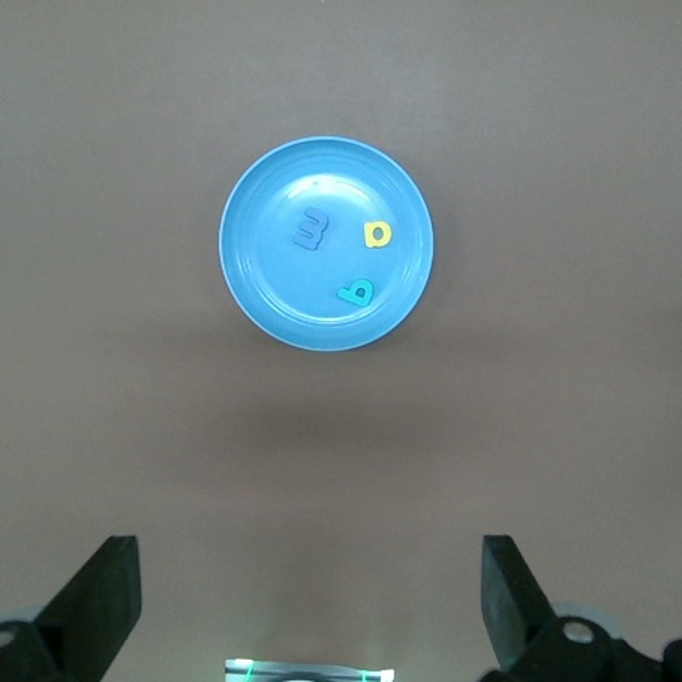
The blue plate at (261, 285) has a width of 20 centimeters.
